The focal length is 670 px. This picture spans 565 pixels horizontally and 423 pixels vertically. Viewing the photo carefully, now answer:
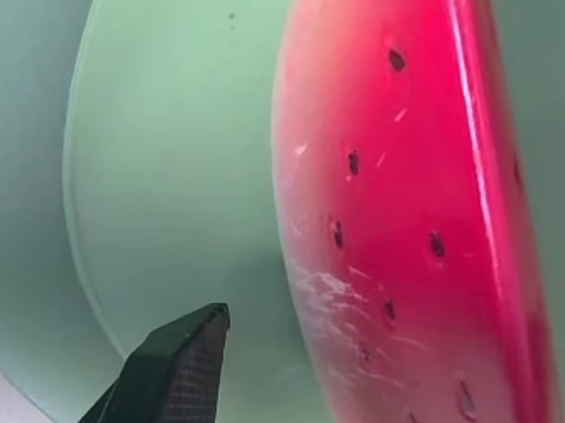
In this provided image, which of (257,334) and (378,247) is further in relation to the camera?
(257,334)

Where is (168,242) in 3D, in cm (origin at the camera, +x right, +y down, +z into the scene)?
(-2.2, 0.7, 13.6)

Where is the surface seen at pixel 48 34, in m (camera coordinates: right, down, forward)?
(-0.042, -0.032, 0.132)

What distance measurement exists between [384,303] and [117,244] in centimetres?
6.1

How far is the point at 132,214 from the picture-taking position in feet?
0.45

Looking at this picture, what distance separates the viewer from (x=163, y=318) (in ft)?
0.46

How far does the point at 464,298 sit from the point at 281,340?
0.06 meters

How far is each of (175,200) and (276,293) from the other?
1.07 inches

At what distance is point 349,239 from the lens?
10.4 centimetres

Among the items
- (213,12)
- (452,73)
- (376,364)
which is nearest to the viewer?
(452,73)

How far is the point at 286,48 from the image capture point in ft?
0.40

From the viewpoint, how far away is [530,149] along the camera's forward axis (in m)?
0.13

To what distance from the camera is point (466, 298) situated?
0.09 metres

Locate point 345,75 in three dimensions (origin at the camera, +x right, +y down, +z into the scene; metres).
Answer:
(0.010, -0.020, 0.100)

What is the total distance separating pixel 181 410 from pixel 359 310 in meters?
0.03

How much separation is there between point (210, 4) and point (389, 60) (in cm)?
5.0

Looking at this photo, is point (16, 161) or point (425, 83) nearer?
point (425, 83)

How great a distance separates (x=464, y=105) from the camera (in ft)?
0.27

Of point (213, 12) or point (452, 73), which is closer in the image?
point (452, 73)

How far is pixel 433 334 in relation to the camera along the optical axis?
9.2cm

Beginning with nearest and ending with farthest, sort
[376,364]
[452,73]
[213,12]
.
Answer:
[452,73], [376,364], [213,12]

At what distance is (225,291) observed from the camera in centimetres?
13.8

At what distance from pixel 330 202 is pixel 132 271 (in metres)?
0.05
